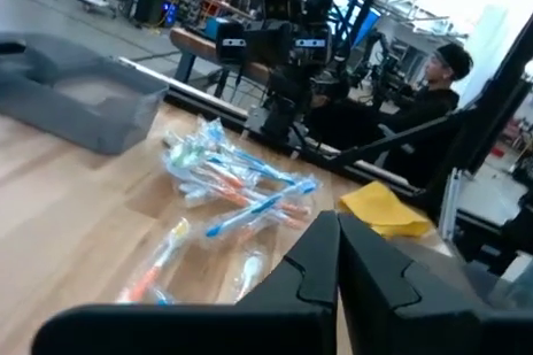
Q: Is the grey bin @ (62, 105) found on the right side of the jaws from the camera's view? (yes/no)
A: no
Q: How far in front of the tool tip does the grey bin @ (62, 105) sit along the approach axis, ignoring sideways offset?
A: Roughly 13.3 in.
